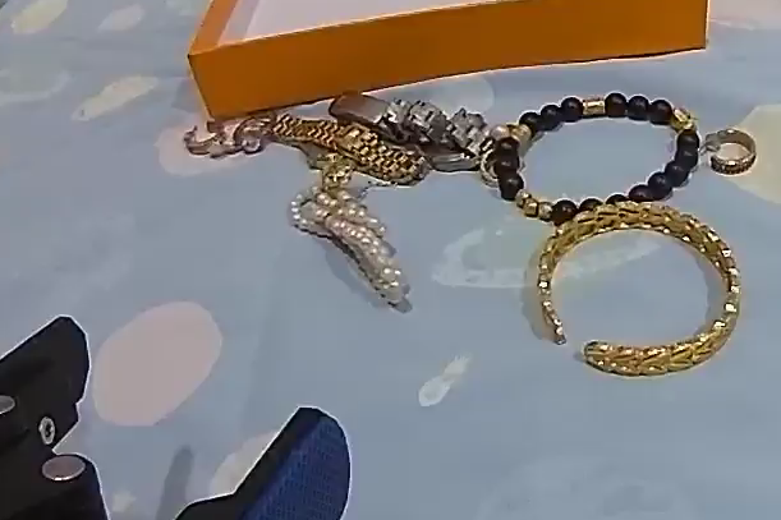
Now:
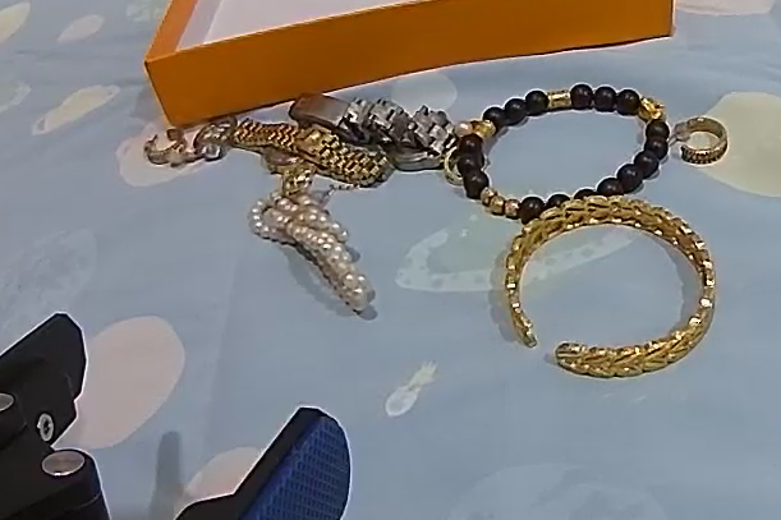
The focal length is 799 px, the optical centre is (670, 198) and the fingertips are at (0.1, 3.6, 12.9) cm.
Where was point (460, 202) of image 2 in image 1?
[495, 202]
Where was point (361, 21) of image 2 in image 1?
[402, 23]
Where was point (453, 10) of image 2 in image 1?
[492, 16]
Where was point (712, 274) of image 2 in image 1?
[737, 280]
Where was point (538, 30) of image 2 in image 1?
[576, 37]
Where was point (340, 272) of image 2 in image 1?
[378, 266]
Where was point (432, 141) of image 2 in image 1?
[469, 142]
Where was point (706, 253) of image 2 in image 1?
[732, 261]
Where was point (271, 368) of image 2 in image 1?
[308, 356]
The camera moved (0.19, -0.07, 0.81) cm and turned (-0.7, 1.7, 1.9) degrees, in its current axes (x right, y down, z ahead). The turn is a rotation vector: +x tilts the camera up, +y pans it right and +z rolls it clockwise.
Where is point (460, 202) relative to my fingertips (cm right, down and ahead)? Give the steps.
In image 1: (495, 202)
Lens distortion: too large to triangulate
Depth ≈ 24.2 cm
Right of the camera = (x − centre x) × depth / focal length = (460 − 670) × 24.2 / 799 = -6.4 cm
Down from the camera = (y − centre y) × depth / focal length = (202 − 198) × 24.2 / 799 = 0.1 cm
Offset = (right, down, depth) − fingertips = (-6.4, 0.1, 24.2) − (0.1, 3.6, 12.9) = (-6.5, -3.5, 11.3) cm
Would the fingertips close on that exact spot? no
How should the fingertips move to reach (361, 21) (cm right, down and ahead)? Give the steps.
In image 1: (402, 23)
Lens distortion: too large to triangulate
Depth ≈ 27.1 cm
Right of the camera ≈ -11.3 cm
Down from the camera ≈ -6.5 cm
Offset = (right, down, depth) − fingertips = (-11.3, -6.5, 27.1) − (0.1, 3.6, 12.9) = (-11.4, -10.1, 14.2) cm
Would the fingertips close on that exact spot? no
